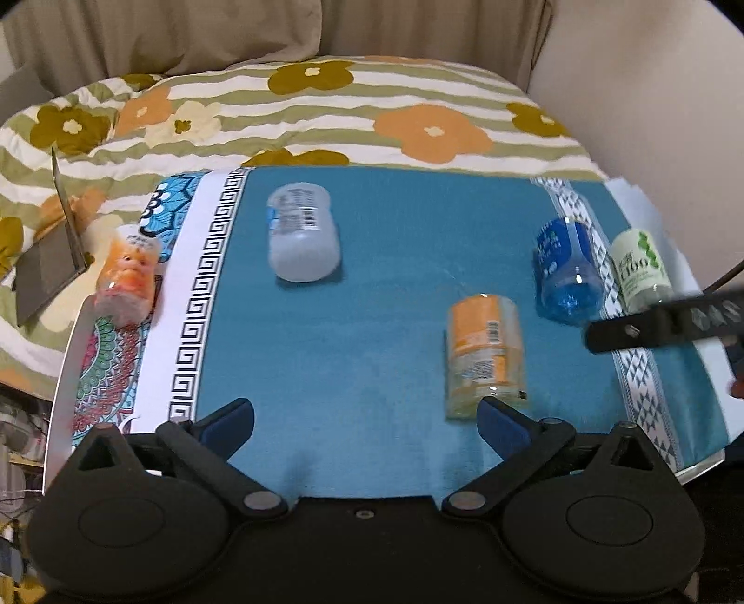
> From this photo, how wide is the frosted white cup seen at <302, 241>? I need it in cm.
~5.8 cm
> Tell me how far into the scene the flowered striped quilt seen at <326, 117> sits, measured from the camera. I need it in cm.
~76.1 cm
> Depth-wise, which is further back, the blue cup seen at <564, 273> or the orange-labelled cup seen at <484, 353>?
The blue cup
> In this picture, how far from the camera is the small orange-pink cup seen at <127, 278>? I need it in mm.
~244 mm
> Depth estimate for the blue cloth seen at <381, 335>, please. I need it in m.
~0.291 m
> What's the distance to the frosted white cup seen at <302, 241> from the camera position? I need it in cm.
~26.7 cm
